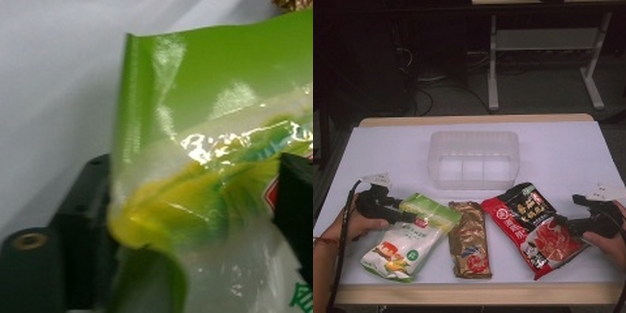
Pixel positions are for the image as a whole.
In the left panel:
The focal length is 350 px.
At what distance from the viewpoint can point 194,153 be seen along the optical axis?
94mm

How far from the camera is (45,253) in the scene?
0.063 meters

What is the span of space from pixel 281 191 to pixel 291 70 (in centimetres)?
4.8

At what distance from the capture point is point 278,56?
118 mm

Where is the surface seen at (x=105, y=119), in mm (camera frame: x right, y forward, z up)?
(-18, 128, 13)

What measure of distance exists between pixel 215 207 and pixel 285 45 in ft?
0.225

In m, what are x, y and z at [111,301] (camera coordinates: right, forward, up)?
(-0.011, 0.085, -0.036)

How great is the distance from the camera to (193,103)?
3.93 inches

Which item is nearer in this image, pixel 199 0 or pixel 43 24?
pixel 43 24

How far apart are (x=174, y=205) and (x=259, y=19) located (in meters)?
0.130

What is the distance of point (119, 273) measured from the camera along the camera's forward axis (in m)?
0.088

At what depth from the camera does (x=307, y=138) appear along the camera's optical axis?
4.13 inches

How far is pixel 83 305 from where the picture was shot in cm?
7.1

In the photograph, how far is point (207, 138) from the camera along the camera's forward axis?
9.6 centimetres

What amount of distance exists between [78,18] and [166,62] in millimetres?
61

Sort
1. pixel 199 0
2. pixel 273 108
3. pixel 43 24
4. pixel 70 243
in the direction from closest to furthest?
pixel 70 243, pixel 273 108, pixel 43 24, pixel 199 0

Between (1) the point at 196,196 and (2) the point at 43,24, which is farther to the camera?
(2) the point at 43,24

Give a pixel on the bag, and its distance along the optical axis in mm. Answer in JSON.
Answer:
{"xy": [277, 127], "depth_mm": 103}
